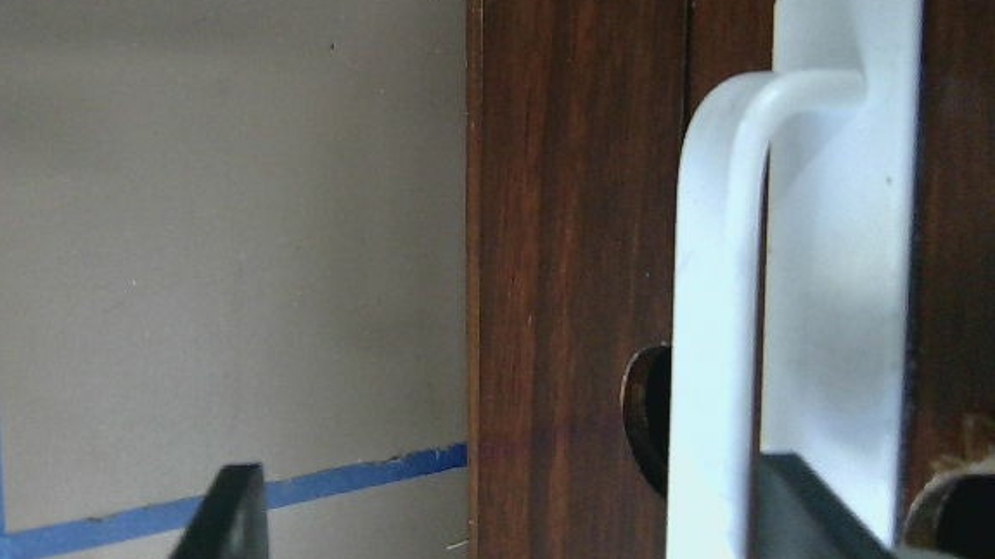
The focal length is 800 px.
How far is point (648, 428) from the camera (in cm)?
21.3
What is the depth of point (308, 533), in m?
0.28
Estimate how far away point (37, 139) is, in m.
0.23
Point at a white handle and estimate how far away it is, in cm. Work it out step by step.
Location: (831, 116)
Edge pixels: (675, 270), (907, 282)
Span in the image = sqrt((907 - 675)**2 + (282 - 270)**2) = 232 px
Real span ~ 4.0 cm
Distance from the camera = focal length * real span / span in the image = 800 * 4.0 / 232 = 13.8 cm
